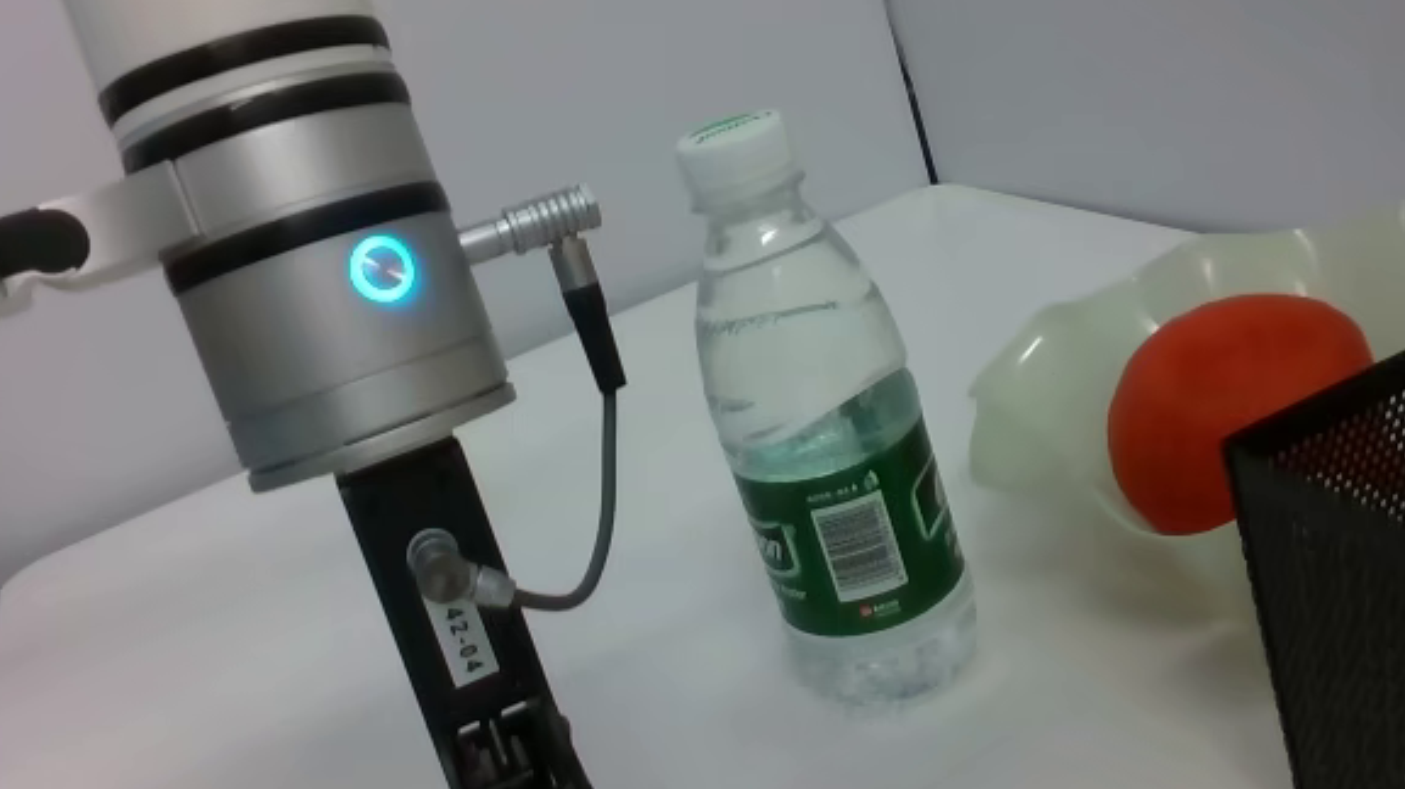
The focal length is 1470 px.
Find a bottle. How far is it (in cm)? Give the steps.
Pixel: (829, 446)
Opposite edges: (721, 123), (912, 696)
Apparent size = √((912 - 721)² + (696 - 123)²) = 604 px
True size ≈ 17.8 cm
Depth = focal length × true size / apparent size = 1470 × 17.8 / 604 = 43.3 cm
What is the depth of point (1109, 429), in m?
0.463
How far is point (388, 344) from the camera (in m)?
0.285
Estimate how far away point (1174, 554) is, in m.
0.398
